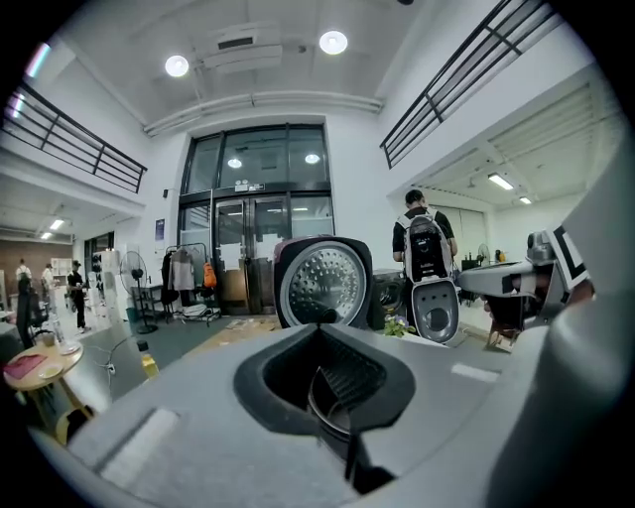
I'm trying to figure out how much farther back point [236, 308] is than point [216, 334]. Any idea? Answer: From the viewpoint, point [236, 308] is farther than point [216, 334] by approximately 0.85 m.
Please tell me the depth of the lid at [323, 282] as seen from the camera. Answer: The depth of the lid at [323, 282] is 0.33 m.
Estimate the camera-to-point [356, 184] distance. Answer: From the viewpoint of this photo, point [356, 184] is 2.82 m away.
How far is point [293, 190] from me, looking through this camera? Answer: From where the picture was taken, point [293, 190] is about 2.90 m away.
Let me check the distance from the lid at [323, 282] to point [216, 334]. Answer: Between the lid at [323, 282] and point [216, 334], the distance is 2.50 m.
